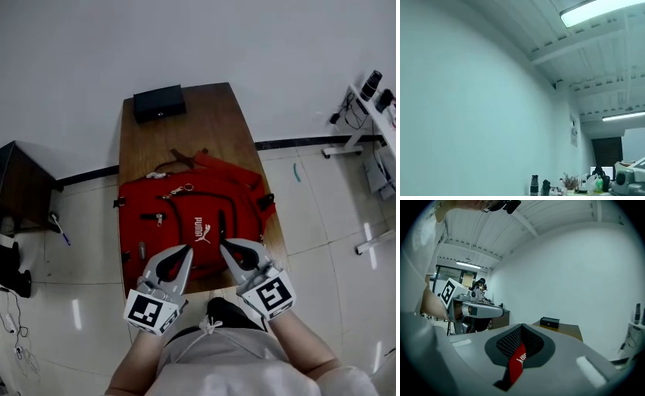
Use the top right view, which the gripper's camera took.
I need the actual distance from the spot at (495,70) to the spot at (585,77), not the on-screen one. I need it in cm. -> 218.8 centimetres.
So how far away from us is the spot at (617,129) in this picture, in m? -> 4.489 metres.
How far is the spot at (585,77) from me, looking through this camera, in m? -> 3.014 metres.
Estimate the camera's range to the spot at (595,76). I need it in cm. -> 293.2 centimetres.
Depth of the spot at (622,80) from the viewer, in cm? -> 294.1 centimetres.
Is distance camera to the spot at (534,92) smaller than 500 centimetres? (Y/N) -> Y.
